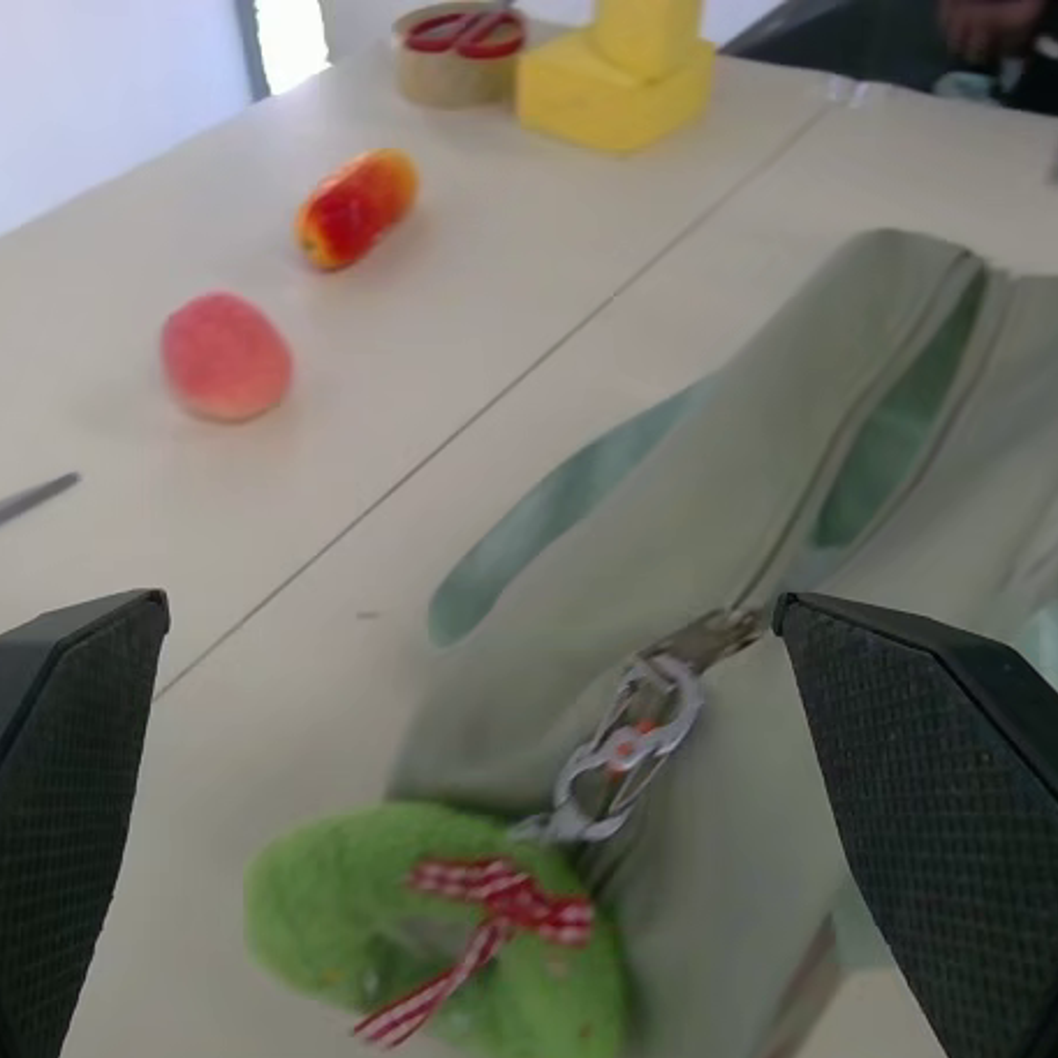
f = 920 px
length the green plush keychain please
Give it in meters.
Answer: I make the green plush keychain about 0.071 m.
